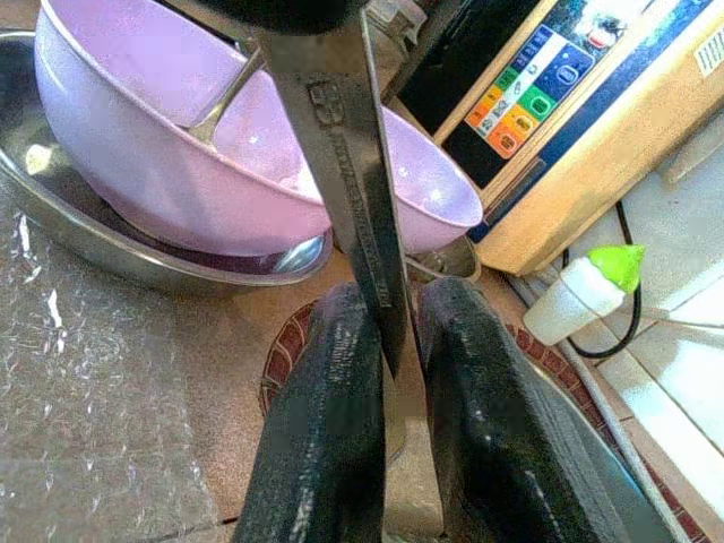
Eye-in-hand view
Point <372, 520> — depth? about 6.3 cm
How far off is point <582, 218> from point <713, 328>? about 15.0 cm
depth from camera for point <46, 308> about 14.8 cm
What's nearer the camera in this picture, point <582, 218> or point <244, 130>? point <244, 130>
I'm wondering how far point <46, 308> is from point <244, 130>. about 14.0 cm
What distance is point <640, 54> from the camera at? about 32.9 cm
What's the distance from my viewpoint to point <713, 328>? about 40.7 cm
